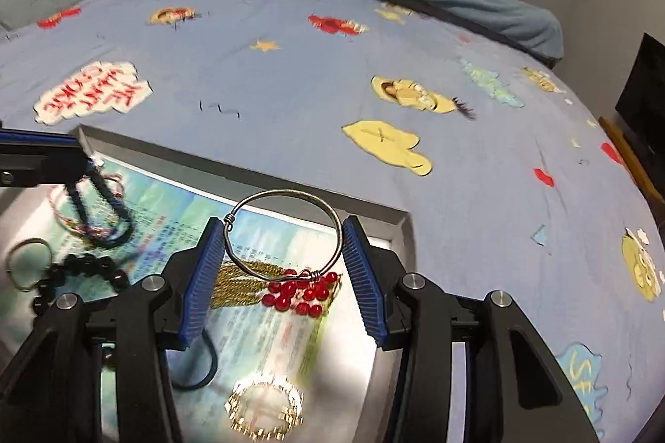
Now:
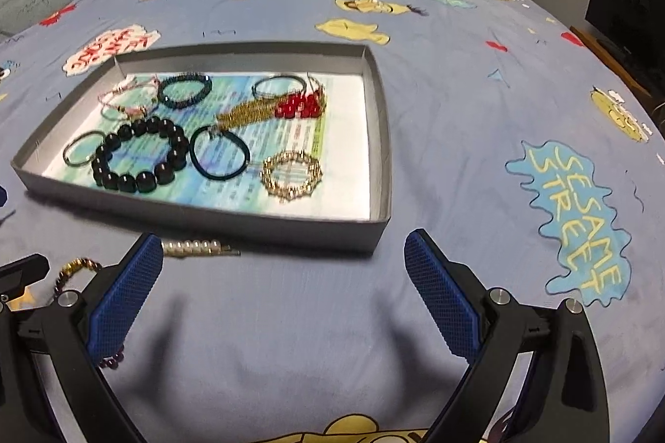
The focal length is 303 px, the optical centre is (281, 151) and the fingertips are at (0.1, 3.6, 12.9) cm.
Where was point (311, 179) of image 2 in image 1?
[287, 424]
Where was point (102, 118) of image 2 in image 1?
[53, 218]
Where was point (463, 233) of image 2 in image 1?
out of view
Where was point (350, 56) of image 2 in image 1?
[383, 220]
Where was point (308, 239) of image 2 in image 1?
out of view
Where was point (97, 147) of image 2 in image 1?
[40, 275]
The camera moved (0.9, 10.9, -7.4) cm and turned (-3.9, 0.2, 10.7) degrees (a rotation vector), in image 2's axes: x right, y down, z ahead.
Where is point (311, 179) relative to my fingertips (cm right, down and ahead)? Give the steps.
In image 1: (287, 424)
Lens distortion: too large to triangulate
Depth by eye ~ 19.6 cm
Right of the camera = (x - centre x) * depth / focal length = (311 - 281) * 19.6 / 303 = 1.9 cm
Down from the camera = (y - centre y) * depth / focal length = (179 - 151) * 19.6 / 303 = 1.8 cm
Offset = (right, down, depth) - fingertips = (1.9, 1.8, 19.6) - (0.1, 3.6, 12.9) = (1.8, -1.8, 6.7) cm
Between the fingers? no
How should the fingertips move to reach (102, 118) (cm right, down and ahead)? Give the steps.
In image 1: (53, 218)
Lens distortion: too large to triangulate
Depth by eye ~ 27.0 cm
Right of the camera ~ -18.3 cm
Down from the camera ~ -3.4 cm
Offset = (right, down, depth) - fingertips = (-18.3, -3.4, 27.0) - (0.1, 3.6, 12.9) = (-18.4, -7.0, 14.1) cm
Between the fingers? no
